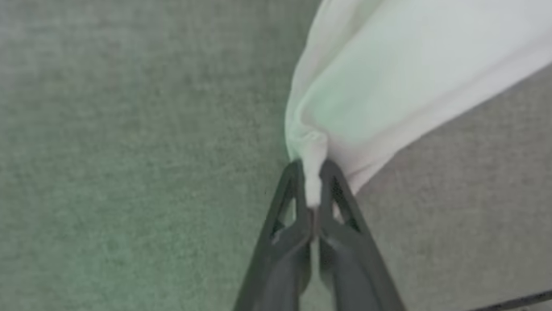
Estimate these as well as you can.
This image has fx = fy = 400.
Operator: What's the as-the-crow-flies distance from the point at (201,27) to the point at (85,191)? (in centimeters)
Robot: Looks like 4.8 cm.
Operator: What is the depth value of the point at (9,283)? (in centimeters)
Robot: 11.0 cm, roughly.
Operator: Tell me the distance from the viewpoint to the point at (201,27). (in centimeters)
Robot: Depth: 8.4 cm.
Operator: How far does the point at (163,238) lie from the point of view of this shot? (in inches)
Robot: That's 4.2 in.
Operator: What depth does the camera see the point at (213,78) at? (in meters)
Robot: It's 0.090 m away.
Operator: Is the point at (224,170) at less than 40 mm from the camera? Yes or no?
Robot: No.
